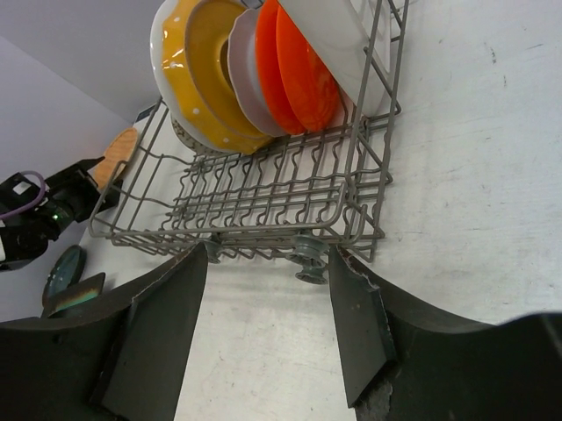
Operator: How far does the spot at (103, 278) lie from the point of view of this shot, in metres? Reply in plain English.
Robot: Measured from the camera, the spot at (103, 278) is 0.572 m away.
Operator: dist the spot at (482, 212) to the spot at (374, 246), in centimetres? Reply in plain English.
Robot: A straight line from the spot at (482, 212) to the spot at (374, 246) would be 9.1 cm long.
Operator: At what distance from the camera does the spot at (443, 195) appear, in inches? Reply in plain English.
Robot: The distance between the lens and the spot at (443, 195) is 11.7 in.
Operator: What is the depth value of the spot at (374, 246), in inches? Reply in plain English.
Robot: From the viewpoint of this photo, the spot at (374, 246) is 12.3 in away.
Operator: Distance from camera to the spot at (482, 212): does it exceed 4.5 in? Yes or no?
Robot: yes
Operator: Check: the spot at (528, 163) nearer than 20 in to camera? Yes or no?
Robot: yes
